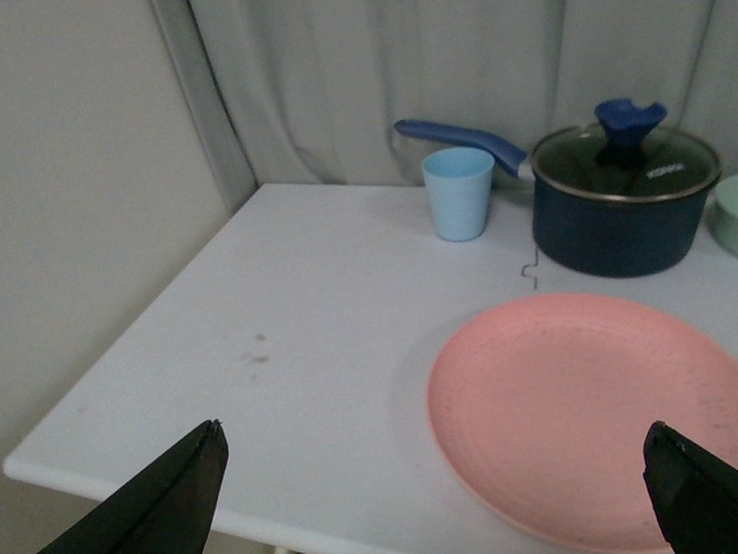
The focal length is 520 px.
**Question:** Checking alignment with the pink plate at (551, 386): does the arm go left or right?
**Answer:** It's right for the pink plate at (551, 386).

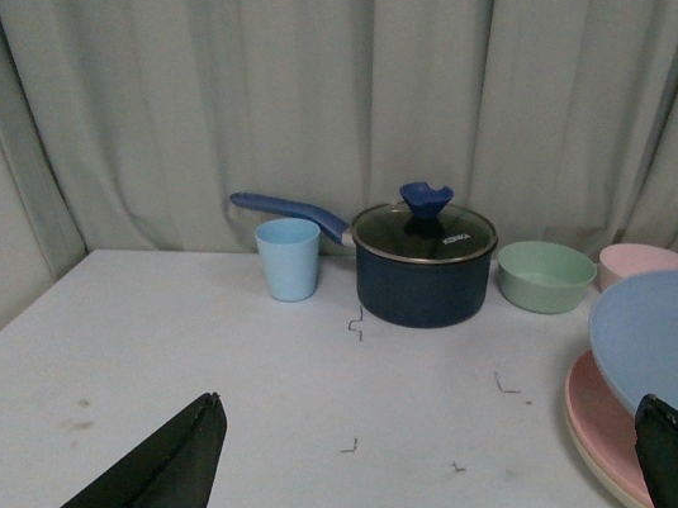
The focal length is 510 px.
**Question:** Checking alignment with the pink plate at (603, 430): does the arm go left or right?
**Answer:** It's right for the pink plate at (603, 430).

